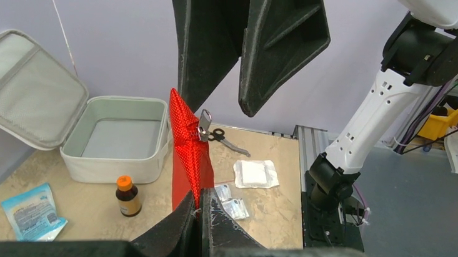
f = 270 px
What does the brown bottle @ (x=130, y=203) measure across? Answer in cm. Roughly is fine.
4 cm
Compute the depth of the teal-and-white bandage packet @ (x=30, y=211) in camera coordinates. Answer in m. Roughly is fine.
0.56 m
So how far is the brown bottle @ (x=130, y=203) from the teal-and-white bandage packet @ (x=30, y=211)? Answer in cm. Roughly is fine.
22 cm
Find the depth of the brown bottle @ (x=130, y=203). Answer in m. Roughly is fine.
0.55 m
